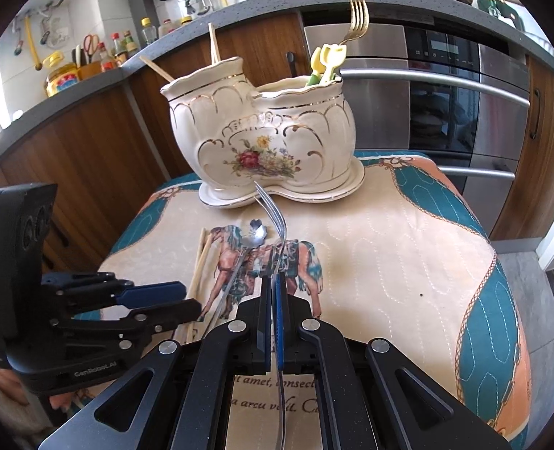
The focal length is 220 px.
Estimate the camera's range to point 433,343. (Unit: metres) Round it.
~0.10 m
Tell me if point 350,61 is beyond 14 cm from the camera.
Yep
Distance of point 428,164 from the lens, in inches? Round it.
~9 in
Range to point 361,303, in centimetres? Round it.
~13 cm
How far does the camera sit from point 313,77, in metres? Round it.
~0.17 m
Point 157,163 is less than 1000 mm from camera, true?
Yep
